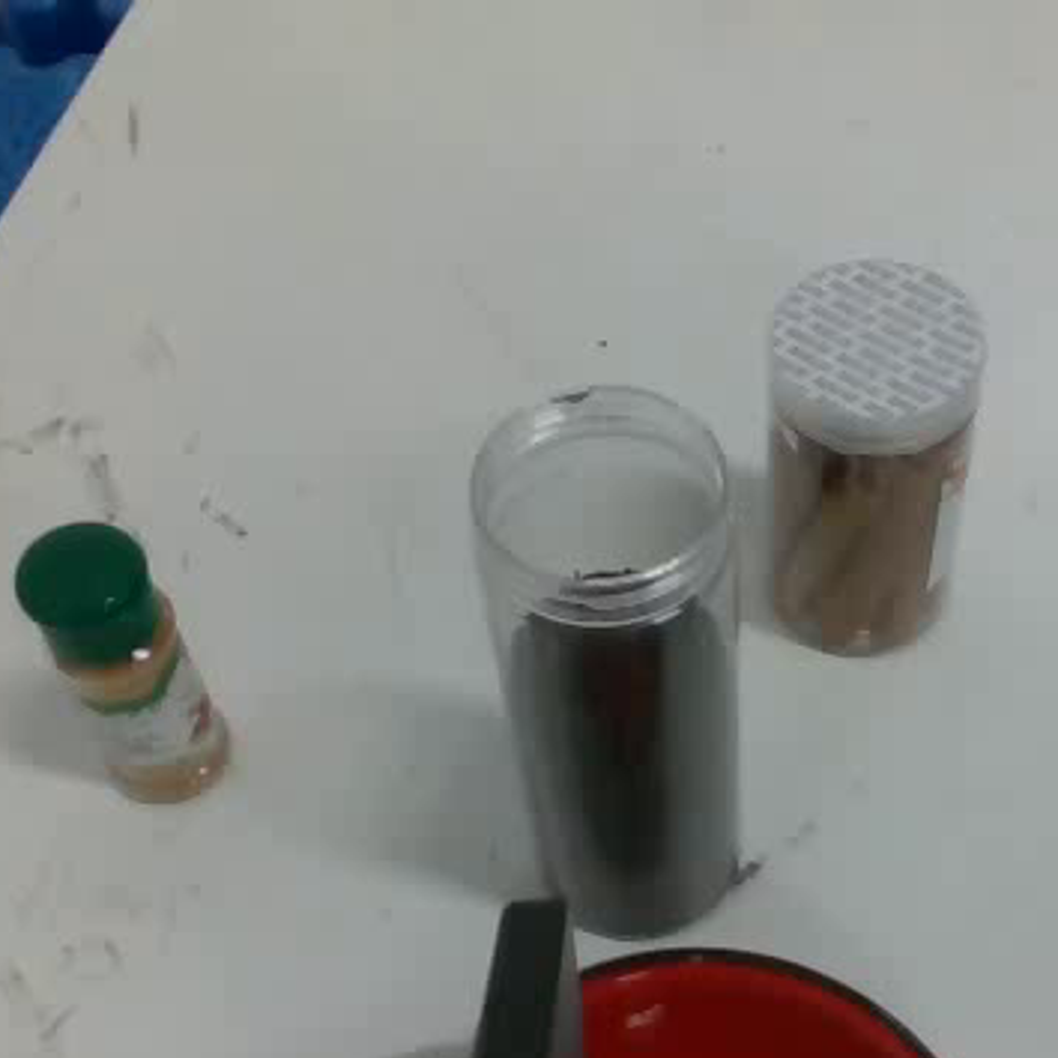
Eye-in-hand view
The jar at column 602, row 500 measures 2.3 inches across.
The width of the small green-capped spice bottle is 1.3 inches.
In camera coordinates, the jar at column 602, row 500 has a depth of 16.8 inches.
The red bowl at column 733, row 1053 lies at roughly 19.4 inches from the camera.
